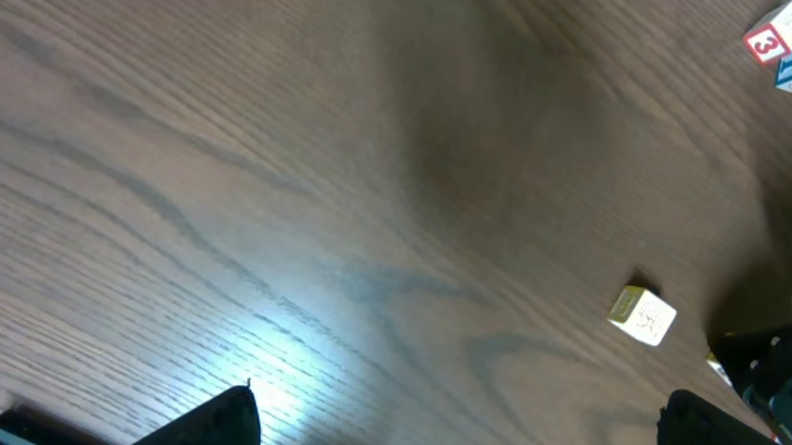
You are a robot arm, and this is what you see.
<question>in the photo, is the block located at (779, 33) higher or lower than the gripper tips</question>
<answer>Higher.</answer>
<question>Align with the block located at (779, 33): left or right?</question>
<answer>right</answer>
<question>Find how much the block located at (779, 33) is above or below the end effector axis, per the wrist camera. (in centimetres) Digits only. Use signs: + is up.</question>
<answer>5.6</answer>
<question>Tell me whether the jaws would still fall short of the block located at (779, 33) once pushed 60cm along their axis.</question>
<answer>No.</answer>
